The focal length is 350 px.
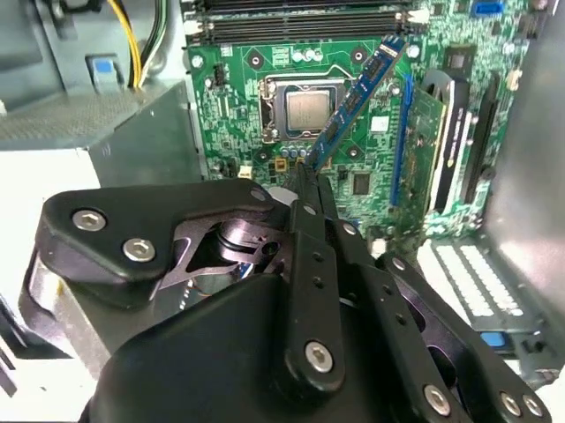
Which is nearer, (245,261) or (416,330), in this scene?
(416,330)

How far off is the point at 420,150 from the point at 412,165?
0.018m

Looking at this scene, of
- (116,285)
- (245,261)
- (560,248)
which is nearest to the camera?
(116,285)

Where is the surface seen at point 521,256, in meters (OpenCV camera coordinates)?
(0.186, 0.037, 0.268)

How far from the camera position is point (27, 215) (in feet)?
0.529

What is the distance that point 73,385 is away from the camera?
8.23 inches

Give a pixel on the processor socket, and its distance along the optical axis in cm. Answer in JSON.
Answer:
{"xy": [305, 107], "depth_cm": 26.7}

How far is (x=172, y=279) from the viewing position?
0.319 ft

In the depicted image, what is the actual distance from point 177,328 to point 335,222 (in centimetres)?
8.0

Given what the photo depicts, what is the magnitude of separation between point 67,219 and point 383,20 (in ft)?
0.791

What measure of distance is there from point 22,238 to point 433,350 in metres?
0.185

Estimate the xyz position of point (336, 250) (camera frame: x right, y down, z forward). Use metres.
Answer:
(0.019, 0.014, 0.119)

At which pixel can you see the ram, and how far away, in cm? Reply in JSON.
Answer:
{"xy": [360, 94], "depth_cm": 17.3}

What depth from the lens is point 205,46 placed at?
252 millimetres

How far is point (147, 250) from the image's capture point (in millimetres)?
75

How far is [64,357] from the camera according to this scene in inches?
7.92

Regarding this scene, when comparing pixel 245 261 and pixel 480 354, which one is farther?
pixel 245 261

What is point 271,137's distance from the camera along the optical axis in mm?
283

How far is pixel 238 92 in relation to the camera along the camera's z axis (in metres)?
0.268
